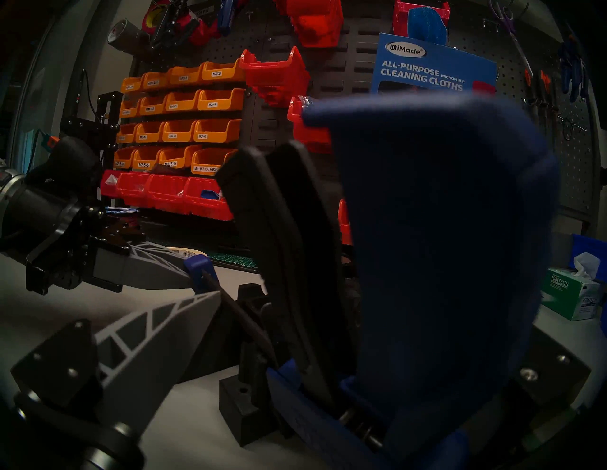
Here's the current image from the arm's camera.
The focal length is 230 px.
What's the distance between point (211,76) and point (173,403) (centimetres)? Straight-line distance, point (211,76) to point (173,403): 62.0 centimetres.
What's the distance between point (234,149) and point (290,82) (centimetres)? Straight-line distance, point (234,149) to point (290,82): 23.0 centimetres.
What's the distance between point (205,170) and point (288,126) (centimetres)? Straight-line distance, point (205,170) to point (288,126): 22.6 centimetres.
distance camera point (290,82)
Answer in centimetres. Point (290,82) appears at a camera distance of 41.4 centimetres.
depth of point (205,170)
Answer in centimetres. Point (205,170) is at a depth of 52.9 centimetres.
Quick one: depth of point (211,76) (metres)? The depth of point (211,76) is 0.500 metres.
